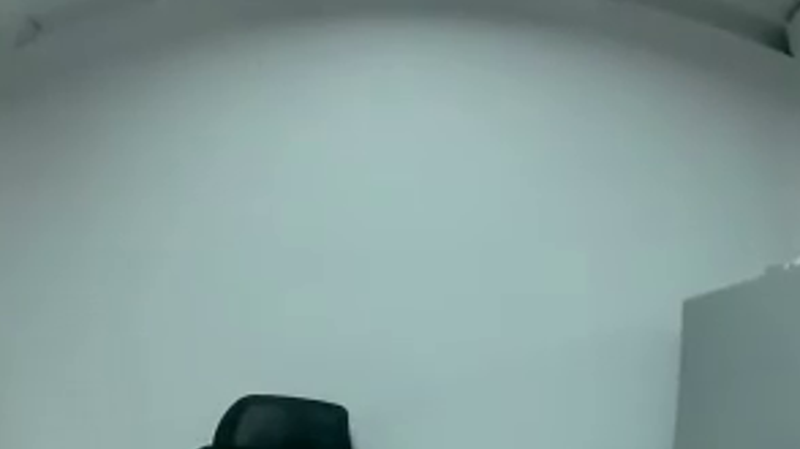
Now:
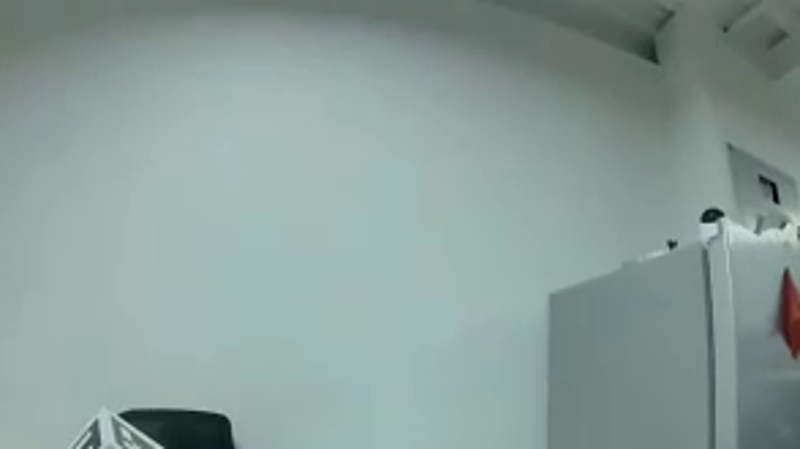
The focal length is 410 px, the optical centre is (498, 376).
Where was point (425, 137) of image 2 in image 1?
[553, 136]
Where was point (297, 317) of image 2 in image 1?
[421, 315]
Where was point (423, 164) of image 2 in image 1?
[550, 164]
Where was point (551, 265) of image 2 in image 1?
[684, 271]
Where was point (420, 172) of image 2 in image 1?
[548, 172]
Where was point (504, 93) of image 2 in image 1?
[633, 90]
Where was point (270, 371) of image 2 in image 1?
[392, 367]
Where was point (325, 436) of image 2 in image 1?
[441, 436]
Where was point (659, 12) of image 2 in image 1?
[790, 0]
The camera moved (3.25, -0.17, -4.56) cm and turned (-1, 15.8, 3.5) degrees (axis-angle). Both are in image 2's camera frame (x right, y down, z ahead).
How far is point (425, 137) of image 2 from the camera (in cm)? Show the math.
In image 1: (553, 136)
Lens distortion: too large to triangulate
Depth ≈ 115.4 cm
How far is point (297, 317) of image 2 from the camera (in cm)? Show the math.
In image 1: (421, 315)
Lens distortion: too large to triangulate
Depth ≈ 100.8 cm
